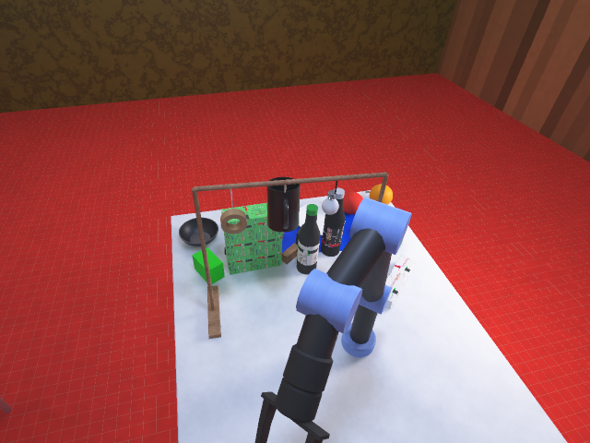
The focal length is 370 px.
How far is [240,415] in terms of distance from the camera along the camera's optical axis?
31.25 inches

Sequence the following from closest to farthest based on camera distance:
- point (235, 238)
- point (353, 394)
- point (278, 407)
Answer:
1. point (278, 407)
2. point (353, 394)
3. point (235, 238)

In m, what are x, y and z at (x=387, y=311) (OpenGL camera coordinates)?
(0.253, -0.245, -1.014)

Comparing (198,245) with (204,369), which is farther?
(198,245)

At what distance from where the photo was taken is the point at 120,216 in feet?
8.23

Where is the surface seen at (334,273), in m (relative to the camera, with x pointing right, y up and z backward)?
(0.052, -0.069, -0.491)

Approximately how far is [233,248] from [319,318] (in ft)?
1.91

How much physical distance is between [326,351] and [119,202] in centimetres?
251.5

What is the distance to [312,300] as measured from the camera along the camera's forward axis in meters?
0.47

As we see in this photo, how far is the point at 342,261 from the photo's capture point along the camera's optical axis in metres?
0.50

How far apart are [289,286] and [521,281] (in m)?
1.83

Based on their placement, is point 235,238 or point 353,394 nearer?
point 353,394

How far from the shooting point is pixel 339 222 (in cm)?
106.8

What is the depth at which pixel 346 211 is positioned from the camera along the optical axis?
1.29 metres

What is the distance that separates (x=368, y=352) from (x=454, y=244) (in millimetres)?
1804

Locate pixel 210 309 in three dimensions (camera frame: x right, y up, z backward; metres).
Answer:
(-0.222, -0.231, -0.977)

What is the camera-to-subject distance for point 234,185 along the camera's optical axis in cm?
73.2

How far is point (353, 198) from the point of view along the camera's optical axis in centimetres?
126.7

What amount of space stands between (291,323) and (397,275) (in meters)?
0.34

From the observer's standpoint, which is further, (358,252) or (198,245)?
(198,245)

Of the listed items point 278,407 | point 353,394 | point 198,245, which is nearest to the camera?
point 278,407

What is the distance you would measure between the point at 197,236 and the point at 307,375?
813 mm

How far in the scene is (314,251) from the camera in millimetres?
1042
